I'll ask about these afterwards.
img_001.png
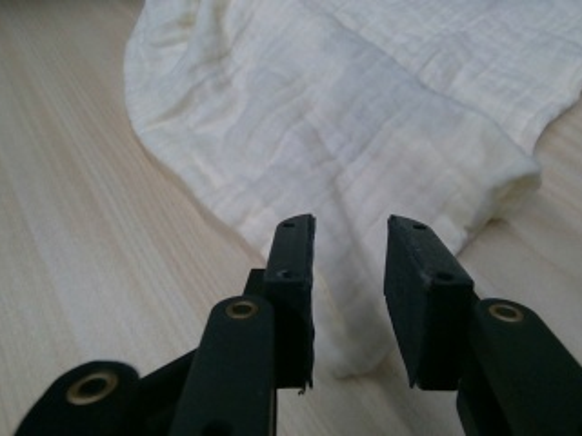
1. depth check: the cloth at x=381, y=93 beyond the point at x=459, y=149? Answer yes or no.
Yes
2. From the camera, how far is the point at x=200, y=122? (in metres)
0.18 m
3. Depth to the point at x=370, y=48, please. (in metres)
0.19 m
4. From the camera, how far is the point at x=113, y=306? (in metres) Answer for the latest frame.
0.15 m
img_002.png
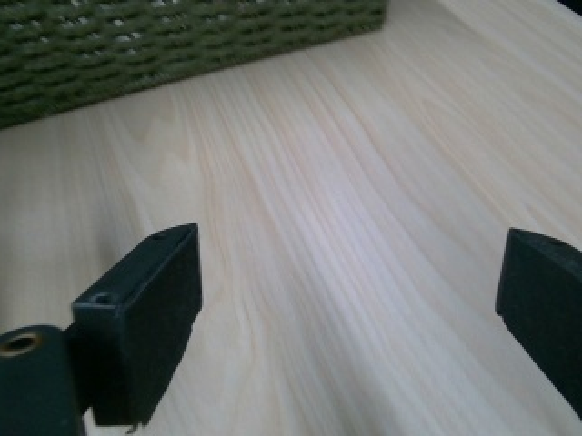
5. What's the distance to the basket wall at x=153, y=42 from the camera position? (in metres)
0.26 m
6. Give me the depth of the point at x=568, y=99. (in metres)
0.26 m
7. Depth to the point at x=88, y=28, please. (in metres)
0.24 m
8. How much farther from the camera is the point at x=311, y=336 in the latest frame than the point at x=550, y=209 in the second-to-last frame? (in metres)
0.04 m
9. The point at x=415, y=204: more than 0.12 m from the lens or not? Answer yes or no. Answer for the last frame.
Yes
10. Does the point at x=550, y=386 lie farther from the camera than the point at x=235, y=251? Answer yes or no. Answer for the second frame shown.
No
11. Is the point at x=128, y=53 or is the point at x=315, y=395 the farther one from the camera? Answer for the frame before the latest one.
The point at x=128, y=53
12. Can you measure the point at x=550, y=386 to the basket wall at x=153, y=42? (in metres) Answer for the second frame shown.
0.29 m
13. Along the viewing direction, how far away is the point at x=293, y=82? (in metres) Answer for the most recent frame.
0.28 m
